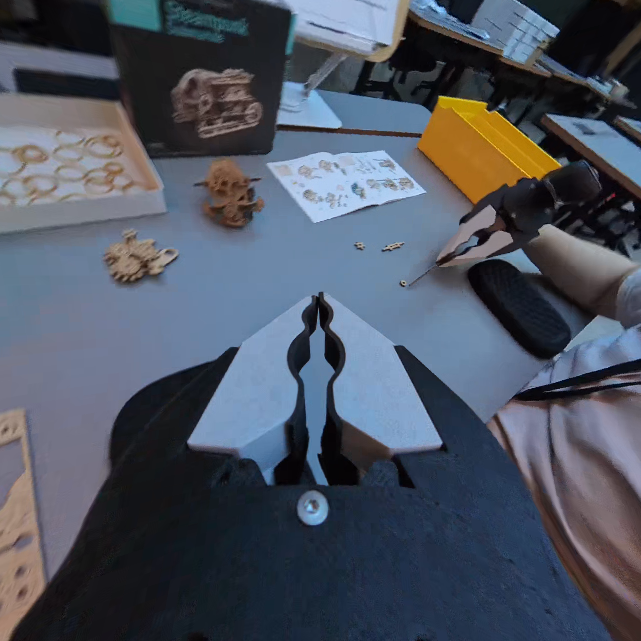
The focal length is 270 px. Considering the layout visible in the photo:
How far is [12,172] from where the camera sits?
0.286 m

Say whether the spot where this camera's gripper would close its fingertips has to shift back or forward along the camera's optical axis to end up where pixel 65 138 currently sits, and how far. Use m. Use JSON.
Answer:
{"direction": "forward", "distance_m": 0.178}

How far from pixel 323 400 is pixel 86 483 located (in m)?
0.189

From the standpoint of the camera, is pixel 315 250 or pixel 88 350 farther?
pixel 315 250

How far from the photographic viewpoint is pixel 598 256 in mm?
457

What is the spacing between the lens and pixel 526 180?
0.367m

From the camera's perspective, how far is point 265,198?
15.59 inches

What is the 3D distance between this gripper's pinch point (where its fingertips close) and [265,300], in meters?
0.169

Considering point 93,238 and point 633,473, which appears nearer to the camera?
point 633,473

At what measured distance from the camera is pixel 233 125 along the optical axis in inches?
15.07

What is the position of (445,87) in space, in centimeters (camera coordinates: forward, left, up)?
(274.6, -127.7, 237.8)

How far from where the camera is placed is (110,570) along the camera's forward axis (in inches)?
1.69

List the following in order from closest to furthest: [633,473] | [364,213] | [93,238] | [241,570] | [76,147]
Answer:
[241,570] < [633,473] < [93,238] < [76,147] < [364,213]

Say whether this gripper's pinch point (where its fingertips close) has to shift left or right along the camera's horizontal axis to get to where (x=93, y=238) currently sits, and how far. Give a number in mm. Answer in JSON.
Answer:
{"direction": "left", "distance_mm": 236}

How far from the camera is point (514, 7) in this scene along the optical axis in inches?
86.54

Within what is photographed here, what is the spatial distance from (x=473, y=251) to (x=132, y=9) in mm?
462

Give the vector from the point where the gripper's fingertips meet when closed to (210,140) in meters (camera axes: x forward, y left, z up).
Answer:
(0.230, 0.156, 0.242)

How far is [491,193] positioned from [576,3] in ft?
24.293

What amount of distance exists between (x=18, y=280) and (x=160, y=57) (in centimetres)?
26.6

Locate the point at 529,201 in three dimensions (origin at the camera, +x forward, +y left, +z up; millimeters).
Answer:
(369, -287, 164)

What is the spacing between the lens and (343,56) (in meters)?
0.492

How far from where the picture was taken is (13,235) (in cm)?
25.7

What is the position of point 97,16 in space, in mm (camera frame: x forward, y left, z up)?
(908, 754, 1027)

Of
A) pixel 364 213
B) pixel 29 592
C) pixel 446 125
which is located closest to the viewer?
pixel 29 592

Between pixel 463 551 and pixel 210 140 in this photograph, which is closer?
pixel 463 551

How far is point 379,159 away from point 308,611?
66.7 centimetres

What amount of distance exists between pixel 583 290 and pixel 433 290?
11.88 inches
